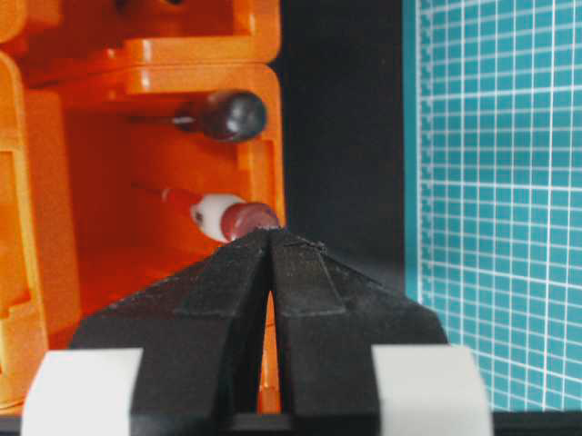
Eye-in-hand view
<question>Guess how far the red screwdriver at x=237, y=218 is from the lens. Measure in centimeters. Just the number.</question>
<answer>20.0</answer>
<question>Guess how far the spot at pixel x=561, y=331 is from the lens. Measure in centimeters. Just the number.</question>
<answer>29.6</answer>
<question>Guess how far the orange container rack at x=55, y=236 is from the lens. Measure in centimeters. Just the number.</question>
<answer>19.6</answer>
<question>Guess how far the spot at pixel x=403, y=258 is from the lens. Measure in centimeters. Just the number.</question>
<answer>36.9</answer>
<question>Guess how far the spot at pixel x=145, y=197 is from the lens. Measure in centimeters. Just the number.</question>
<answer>35.2</answer>
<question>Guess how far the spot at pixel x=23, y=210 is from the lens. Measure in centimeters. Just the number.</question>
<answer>16.9</answer>
